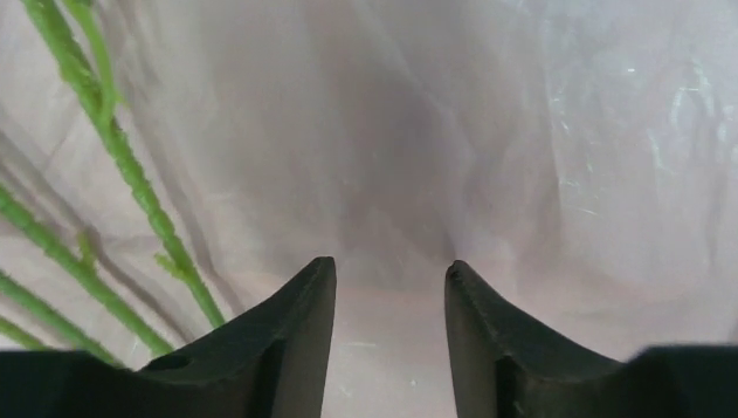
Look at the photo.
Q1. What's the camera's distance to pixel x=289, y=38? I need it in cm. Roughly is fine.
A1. The distance from the camera to pixel x=289, y=38 is 15 centimeters.

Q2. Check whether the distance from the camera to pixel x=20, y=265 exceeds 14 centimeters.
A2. Yes.

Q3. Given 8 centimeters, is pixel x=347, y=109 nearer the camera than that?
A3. No.

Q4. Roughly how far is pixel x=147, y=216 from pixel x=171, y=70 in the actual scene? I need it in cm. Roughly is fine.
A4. The segment joining pixel x=147, y=216 and pixel x=171, y=70 has a length of 5 centimeters.

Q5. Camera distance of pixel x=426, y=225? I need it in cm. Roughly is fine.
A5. The estimated depth of pixel x=426, y=225 from the camera is 16 centimeters.

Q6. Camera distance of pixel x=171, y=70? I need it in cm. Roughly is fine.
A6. The distance from the camera to pixel x=171, y=70 is 16 centimeters.

